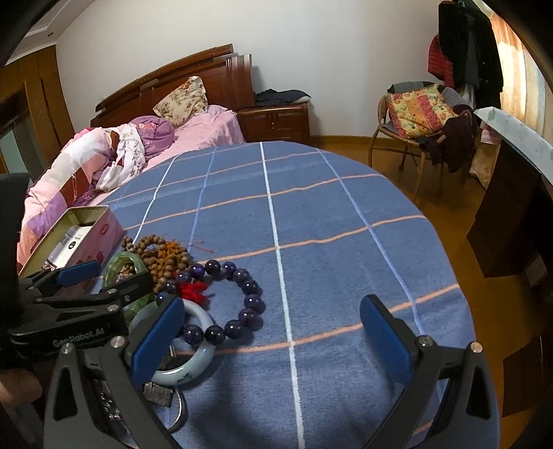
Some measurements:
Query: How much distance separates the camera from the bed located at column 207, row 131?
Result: 112.9 cm
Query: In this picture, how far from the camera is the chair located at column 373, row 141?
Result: 108.3 cm
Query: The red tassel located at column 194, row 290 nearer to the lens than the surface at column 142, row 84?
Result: yes
